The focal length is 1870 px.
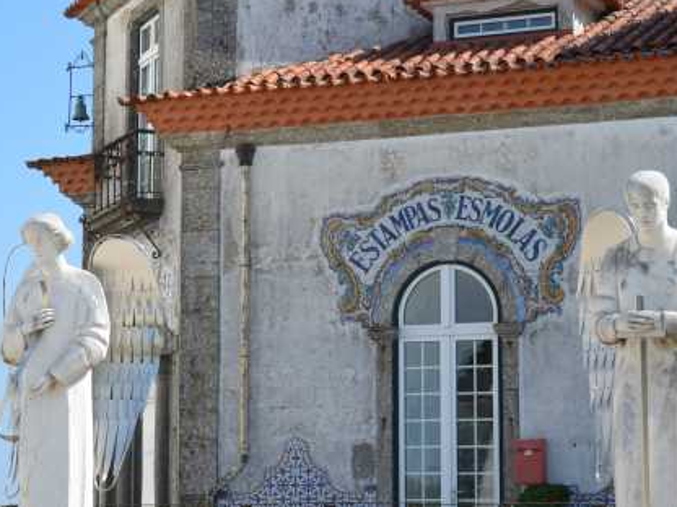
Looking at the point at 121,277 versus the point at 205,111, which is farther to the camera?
the point at 205,111

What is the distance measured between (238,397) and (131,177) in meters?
3.99

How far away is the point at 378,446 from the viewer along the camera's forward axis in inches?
904

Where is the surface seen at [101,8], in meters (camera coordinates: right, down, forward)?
(-3.60, -3.73, 28.37)

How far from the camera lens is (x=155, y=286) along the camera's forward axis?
1962 cm

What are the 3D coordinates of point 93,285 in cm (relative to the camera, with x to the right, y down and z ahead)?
(-201, 26, 1525)

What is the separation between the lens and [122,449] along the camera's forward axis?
68.5 ft

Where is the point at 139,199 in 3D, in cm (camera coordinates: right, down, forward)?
(-270, -74, 2517)

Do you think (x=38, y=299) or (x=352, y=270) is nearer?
(x=38, y=299)

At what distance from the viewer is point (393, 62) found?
949 inches

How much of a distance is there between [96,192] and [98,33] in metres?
2.77

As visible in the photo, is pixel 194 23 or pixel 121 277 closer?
pixel 121 277

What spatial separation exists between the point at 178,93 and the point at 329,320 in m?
3.61

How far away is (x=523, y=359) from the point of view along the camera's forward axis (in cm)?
2267

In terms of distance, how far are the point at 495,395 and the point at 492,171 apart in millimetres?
2753

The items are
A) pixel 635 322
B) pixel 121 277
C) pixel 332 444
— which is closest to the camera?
pixel 635 322

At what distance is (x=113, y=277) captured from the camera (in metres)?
19.7

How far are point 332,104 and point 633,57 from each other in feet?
12.5

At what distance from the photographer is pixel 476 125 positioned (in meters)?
23.2

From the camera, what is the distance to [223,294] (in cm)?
2376

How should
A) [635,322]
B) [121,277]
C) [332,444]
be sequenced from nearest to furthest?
[635,322], [121,277], [332,444]

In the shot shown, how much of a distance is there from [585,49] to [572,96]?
0.74 m

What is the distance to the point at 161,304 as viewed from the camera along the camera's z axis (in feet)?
65.0
